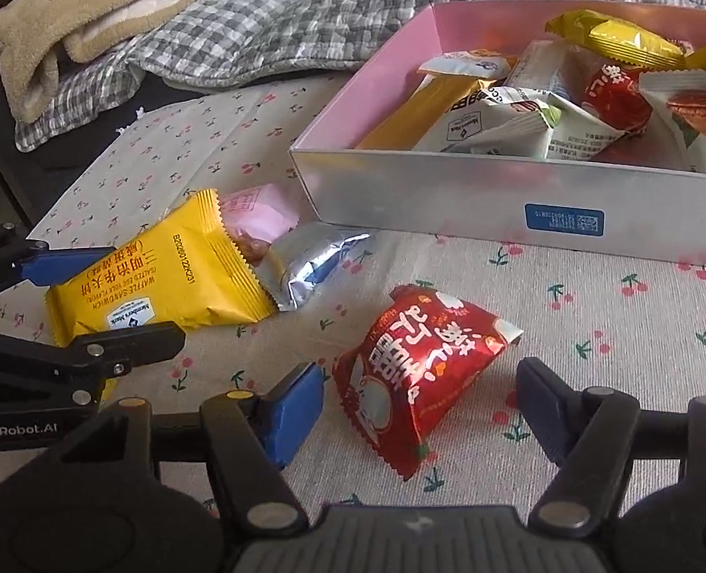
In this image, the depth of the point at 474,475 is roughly 0.143m.
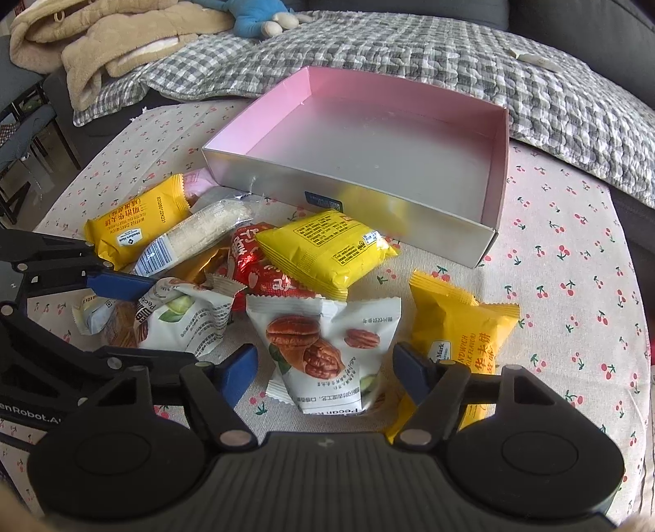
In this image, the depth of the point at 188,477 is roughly 0.039m.
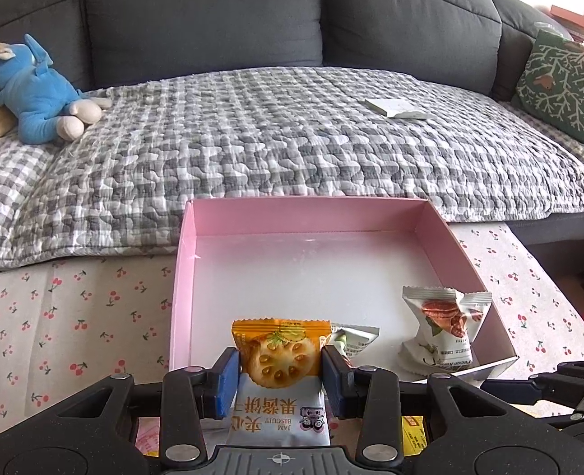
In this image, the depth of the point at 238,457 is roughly 0.056m.
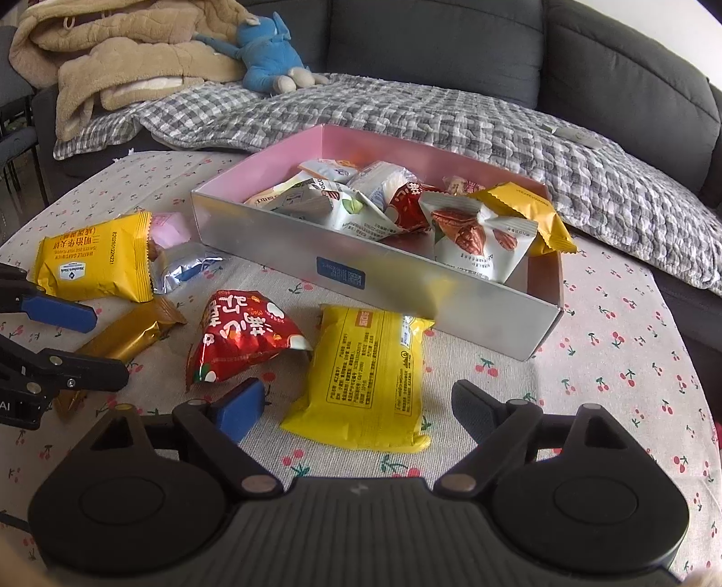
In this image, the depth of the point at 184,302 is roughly 0.201m.
